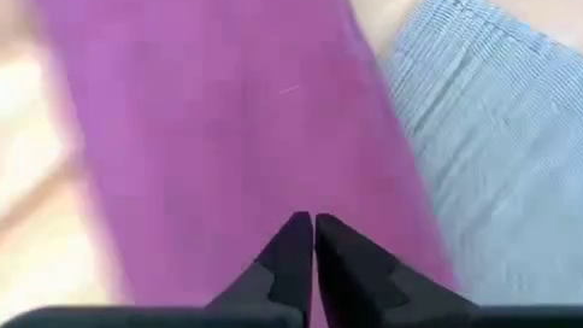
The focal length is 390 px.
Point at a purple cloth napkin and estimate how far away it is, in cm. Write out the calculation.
Location: (237, 121)
Endpoints: (86, 164), (376, 67)
Apparent span = √((376 - 86)² + (164 - 67)²) = 306 px
Physical span ≈ 13.3 cm
Depth = focal length · physical span / apparent span = 390 · 13.3 / 306 = 17.0 cm
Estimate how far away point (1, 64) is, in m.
0.182
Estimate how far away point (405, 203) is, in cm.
15.2
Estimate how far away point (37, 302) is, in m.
0.182
